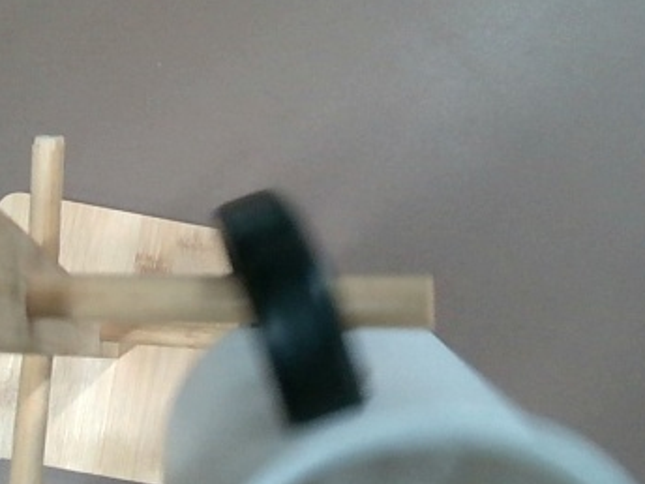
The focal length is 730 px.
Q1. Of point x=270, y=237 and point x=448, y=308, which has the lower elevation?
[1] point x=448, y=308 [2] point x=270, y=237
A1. 1

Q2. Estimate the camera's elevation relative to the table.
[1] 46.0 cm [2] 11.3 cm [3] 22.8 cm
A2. 1

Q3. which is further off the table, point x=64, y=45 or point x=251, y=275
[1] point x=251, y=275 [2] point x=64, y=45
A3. 1

